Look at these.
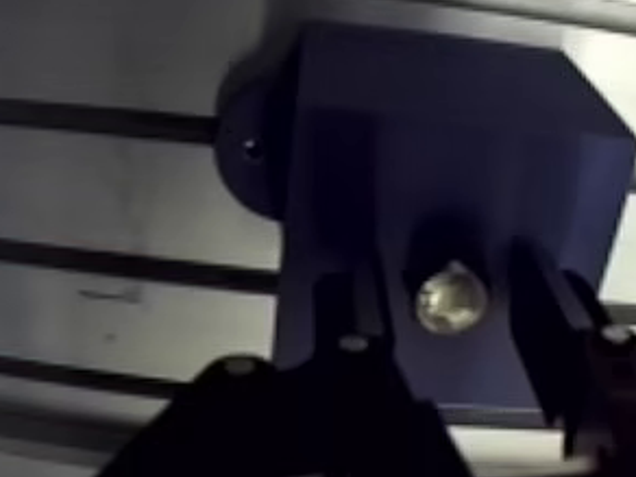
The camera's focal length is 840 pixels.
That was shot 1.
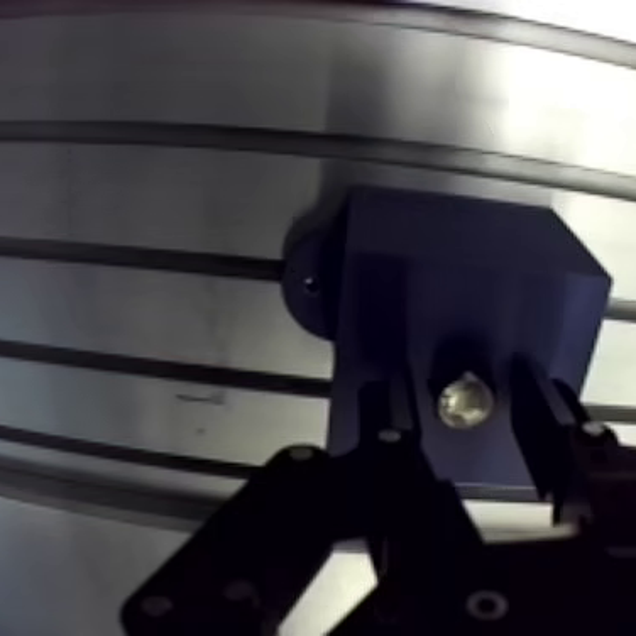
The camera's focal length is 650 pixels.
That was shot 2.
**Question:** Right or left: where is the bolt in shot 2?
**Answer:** right

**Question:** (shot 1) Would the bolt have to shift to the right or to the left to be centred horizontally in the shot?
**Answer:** left

